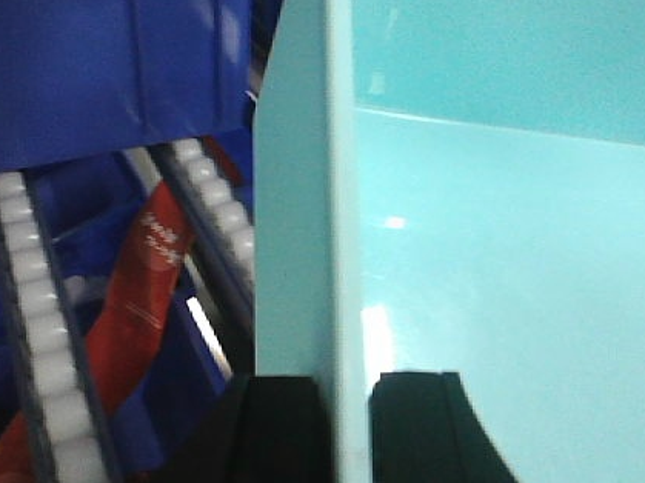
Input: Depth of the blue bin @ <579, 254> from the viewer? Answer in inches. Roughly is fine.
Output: 9
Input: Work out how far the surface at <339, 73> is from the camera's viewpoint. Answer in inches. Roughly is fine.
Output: 5
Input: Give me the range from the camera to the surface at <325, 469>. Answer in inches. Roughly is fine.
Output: 4
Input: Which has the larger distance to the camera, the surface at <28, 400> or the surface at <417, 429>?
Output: surface at <28, 400>
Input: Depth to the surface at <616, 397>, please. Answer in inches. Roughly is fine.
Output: 8
